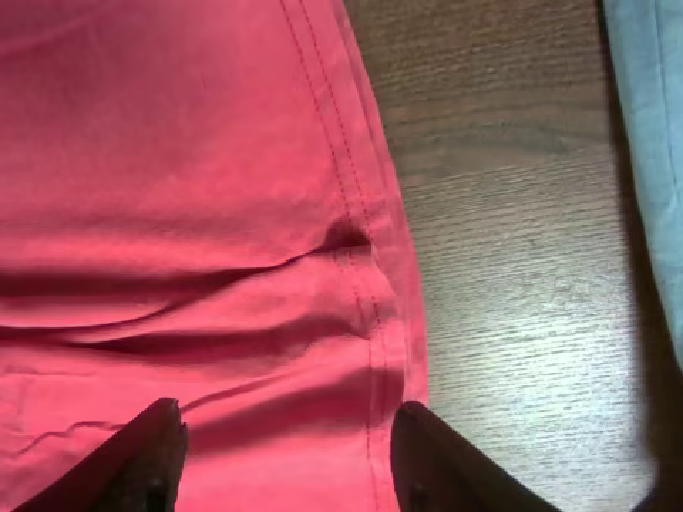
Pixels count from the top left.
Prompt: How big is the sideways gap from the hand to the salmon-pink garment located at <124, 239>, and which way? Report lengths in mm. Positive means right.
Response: -66

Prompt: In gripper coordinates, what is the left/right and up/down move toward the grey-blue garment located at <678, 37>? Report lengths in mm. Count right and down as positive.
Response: 123, -73

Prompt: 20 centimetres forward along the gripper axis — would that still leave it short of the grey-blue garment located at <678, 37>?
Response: No

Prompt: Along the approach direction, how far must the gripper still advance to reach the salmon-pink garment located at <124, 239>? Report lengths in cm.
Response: 9.9

